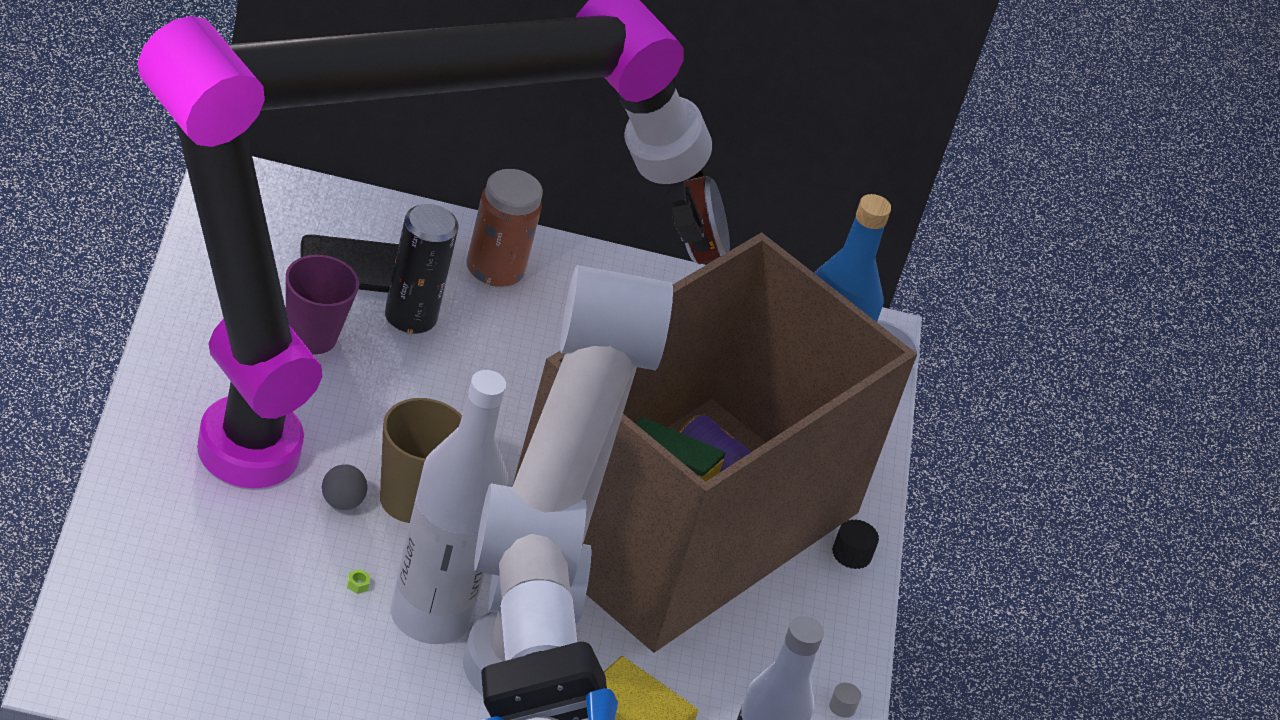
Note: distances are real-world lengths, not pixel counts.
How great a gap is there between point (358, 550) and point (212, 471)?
0.518 feet

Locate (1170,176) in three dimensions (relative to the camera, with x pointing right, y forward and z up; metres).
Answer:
(0.782, 4.939, 0.271)

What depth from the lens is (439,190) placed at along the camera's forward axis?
3837 mm

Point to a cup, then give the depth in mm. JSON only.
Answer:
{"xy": [319, 299], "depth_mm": 3294}

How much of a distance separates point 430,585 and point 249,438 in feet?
0.815

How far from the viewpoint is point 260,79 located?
9.094 feet

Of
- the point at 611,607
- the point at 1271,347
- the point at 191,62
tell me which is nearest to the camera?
the point at 191,62

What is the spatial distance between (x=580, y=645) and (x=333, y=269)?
0.797m

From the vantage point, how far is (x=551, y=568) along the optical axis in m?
2.653

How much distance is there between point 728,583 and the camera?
3125 mm

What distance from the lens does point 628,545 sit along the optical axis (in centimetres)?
304.9

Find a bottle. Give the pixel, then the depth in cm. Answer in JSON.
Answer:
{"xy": [450, 522], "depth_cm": 293.1}

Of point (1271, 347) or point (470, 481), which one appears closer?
point (470, 481)

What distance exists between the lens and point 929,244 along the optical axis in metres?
4.712

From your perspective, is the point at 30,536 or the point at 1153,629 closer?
the point at 30,536

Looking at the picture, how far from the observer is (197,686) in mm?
2950

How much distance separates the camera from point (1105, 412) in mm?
4537

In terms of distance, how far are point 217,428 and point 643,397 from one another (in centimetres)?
40.8

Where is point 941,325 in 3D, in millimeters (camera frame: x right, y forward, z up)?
(414, 4594, 47)
